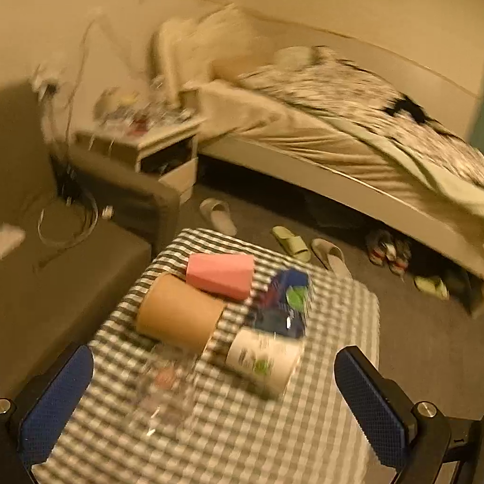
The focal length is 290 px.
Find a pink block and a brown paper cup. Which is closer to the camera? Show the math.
Pink block: pixel (219, 273), depth ≈ 41.0 cm
Brown paper cup: pixel (174, 314), depth ≈ 32.2 cm
Comparison: 32.2 < 41.0
Closer: brown paper cup
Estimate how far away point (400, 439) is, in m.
0.06
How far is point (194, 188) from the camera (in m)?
1.62
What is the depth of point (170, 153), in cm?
129.5
